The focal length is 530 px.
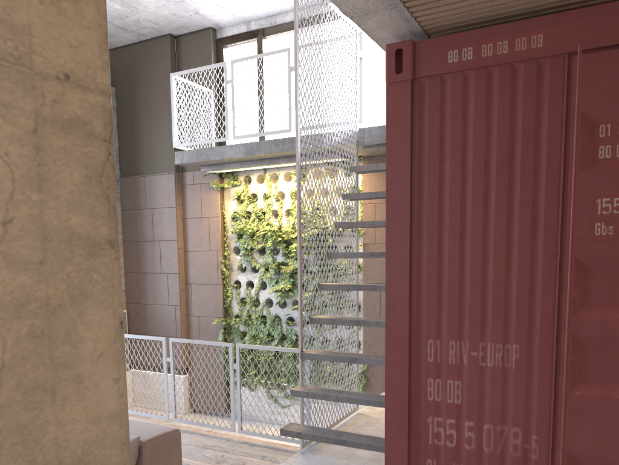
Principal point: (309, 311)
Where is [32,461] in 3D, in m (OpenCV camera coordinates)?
(-0.55, 0.29, 1.05)

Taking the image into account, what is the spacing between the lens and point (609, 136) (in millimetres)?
2822

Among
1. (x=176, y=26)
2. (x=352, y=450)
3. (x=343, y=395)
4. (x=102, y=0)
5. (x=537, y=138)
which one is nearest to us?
(x=102, y=0)

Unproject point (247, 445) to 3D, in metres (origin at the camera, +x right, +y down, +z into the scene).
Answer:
(-0.62, 1.34, 5.32)

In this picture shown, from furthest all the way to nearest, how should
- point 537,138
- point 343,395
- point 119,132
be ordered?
point 119,132
point 343,395
point 537,138

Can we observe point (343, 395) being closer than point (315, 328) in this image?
Yes

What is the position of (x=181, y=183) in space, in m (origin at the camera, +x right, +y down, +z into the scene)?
(-1.96, -1.97, 8.11)

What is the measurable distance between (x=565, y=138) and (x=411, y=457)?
2155mm

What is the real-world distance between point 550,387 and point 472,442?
59 cm

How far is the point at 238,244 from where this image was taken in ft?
25.9

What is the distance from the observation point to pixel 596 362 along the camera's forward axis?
9.73 feet

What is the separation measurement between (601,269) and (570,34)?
1.27m

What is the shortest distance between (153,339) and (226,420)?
8.72 ft

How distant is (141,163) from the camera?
27.2 ft

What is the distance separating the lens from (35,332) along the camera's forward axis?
3.42 ft

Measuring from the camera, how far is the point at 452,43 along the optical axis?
123 inches

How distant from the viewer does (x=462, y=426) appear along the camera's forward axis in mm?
3377

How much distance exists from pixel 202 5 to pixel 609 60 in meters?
5.76

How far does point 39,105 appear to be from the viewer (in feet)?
3.37

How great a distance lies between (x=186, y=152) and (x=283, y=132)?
148 centimetres

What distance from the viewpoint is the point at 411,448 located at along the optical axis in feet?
11.6

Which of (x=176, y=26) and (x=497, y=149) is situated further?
(x=176, y=26)

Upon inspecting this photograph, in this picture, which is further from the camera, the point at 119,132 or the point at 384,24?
the point at 119,132
